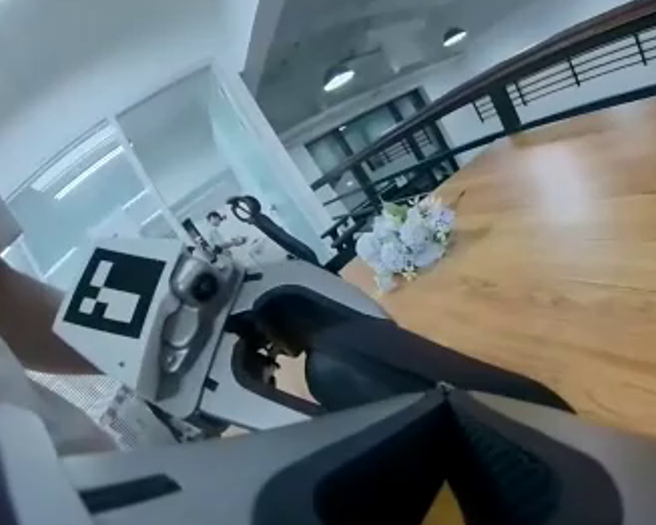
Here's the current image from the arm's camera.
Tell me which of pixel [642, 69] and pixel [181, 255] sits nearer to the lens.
That's pixel [181, 255].

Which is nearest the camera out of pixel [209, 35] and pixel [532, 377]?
It looks like pixel [532, 377] is nearer.

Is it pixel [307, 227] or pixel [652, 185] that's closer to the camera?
Pixel [652, 185] is nearer.

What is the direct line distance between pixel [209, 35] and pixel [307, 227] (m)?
Estimated: 1.89 m.

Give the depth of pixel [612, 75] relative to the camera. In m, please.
Maybe 3.11 m.

